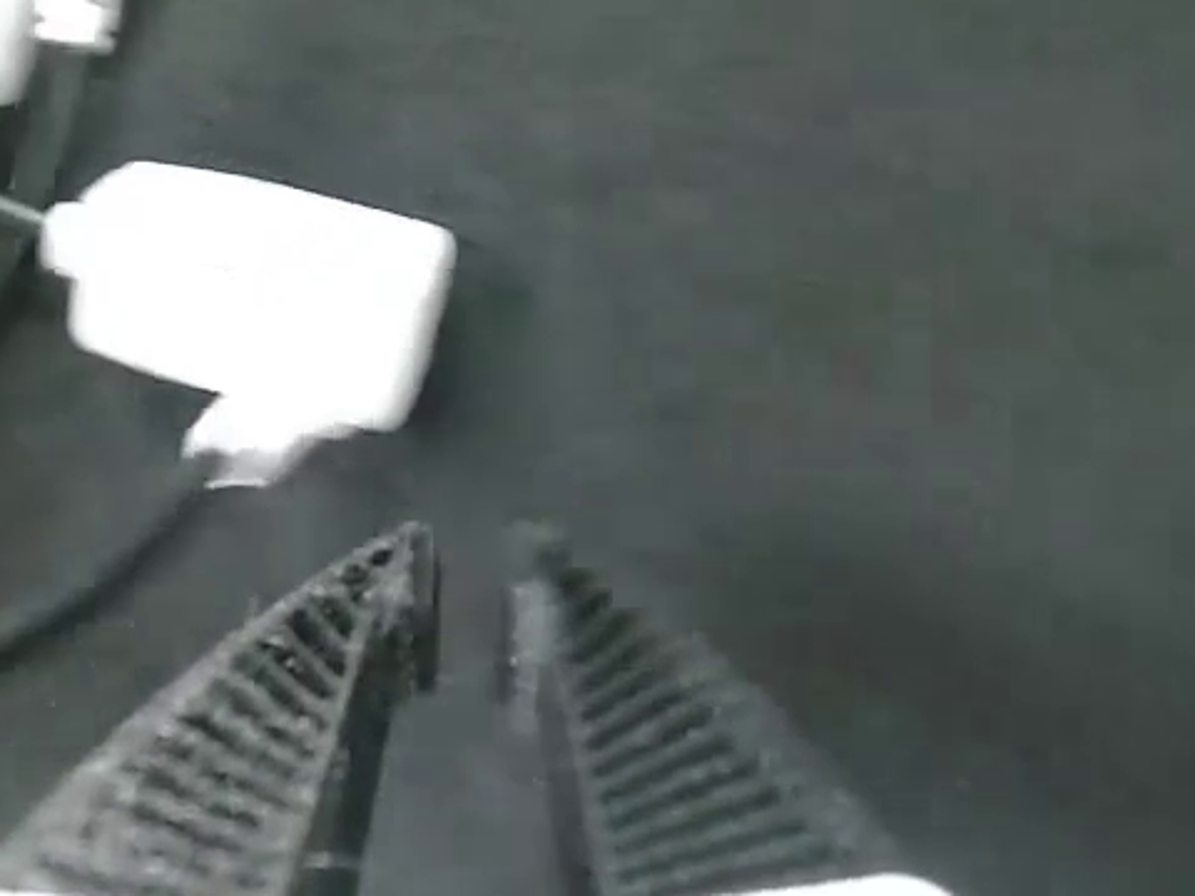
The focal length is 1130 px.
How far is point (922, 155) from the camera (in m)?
0.187
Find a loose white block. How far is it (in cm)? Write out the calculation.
Pixel: (262, 299)
Edge pixels: (68, 289), (423, 378)
Apparent size = sqrt((423 - 68)^2 + (378 - 289)^2) = 366 px
Actual size ≈ 5.3 cm
Distance = focal length * actual size / apparent size = 1130 * 5.3 / 366 = 16.4 cm
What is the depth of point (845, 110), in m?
0.188
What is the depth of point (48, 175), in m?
0.190
